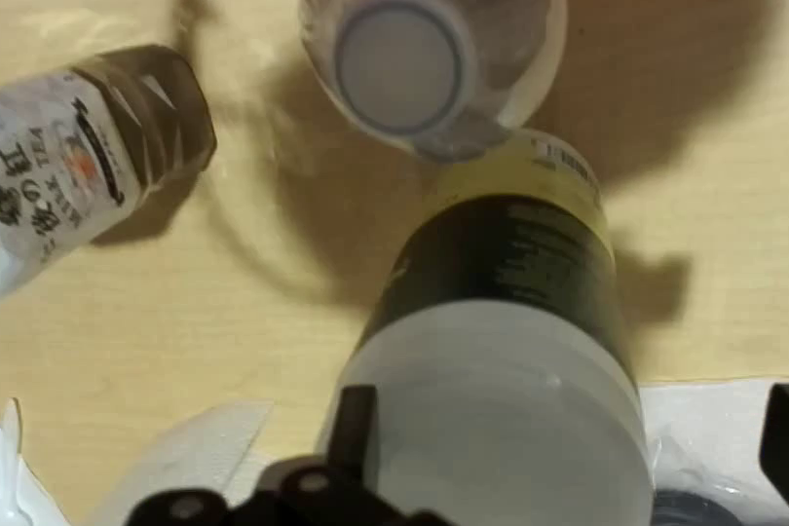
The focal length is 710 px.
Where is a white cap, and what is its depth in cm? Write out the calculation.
Pixel: (404, 54)
Edge pixels: (334, 72), (475, 57)
Apparent size = sqrt((475 - 334)^2 + (72 - 57)^2) = 142 px
Real size ≈ 2.7 cm
Depth = focal length * real size / apparent size = 710 * 2.7 / 142 = 13.5 cm
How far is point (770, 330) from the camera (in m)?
0.371
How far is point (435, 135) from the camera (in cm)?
14.6
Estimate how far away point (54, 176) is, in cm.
24.1
